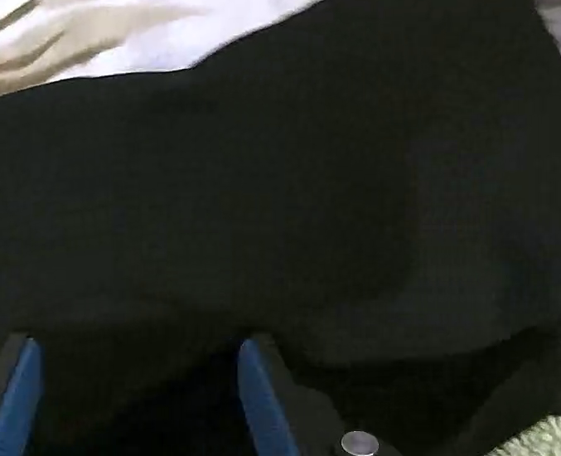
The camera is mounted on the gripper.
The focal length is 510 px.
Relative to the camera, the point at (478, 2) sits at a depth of 0.187 m.
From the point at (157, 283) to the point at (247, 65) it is 0.097 m.
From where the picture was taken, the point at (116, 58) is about 0.263 m away.
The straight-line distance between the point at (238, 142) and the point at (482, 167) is 0.086 m.
